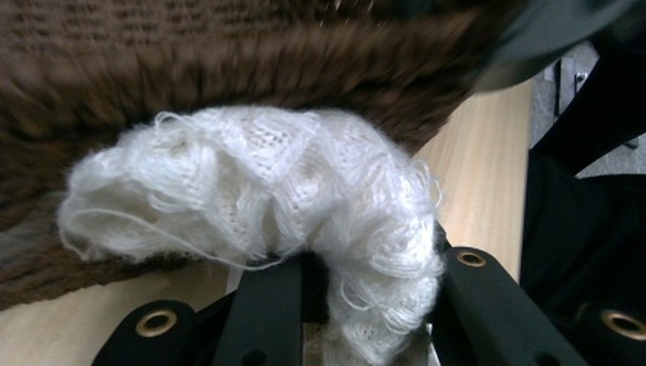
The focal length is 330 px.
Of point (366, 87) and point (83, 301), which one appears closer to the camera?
point (366, 87)

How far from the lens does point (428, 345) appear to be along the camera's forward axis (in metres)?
0.073

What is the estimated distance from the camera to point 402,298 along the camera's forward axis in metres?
0.067

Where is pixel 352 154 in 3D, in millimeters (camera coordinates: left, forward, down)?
(-5, 62, -5)

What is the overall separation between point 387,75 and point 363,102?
10mm

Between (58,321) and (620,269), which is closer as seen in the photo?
(58,321)

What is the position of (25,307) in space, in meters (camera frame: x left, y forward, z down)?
(0.120, 0.132, 0.050)

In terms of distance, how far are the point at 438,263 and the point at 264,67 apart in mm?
55

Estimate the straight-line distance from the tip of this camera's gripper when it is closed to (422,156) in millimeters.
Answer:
95

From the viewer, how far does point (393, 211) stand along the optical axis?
0.200 ft

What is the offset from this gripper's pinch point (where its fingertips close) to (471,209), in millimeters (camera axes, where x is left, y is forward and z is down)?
(-73, 70, 7)

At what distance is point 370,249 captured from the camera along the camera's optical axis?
6.3cm

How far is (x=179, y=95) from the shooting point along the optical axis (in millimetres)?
60

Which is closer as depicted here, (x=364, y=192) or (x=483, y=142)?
(x=364, y=192)

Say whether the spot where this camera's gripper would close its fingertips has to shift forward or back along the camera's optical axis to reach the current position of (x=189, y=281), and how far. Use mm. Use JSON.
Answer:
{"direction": "forward", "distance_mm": 28}

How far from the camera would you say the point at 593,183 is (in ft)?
1.034

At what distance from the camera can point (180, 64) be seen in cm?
6.6

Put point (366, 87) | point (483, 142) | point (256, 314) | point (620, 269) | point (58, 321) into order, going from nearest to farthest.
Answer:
point (256, 314), point (366, 87), point (58, 321), point (483, 142), point (620, 269)

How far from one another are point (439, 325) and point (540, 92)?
1374mm

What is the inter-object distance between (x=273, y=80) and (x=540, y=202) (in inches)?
11.36

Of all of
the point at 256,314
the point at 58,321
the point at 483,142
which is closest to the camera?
the point at 256,314

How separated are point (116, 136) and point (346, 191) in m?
0.045

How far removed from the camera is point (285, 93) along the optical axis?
0.236ft

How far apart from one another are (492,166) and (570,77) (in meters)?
1.367

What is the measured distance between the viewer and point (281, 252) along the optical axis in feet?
0.231

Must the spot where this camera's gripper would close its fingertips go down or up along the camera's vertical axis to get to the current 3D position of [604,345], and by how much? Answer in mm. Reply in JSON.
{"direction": "down", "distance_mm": 18}

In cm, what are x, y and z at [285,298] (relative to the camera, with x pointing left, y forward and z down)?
(0.7, 6.0, 2.1)
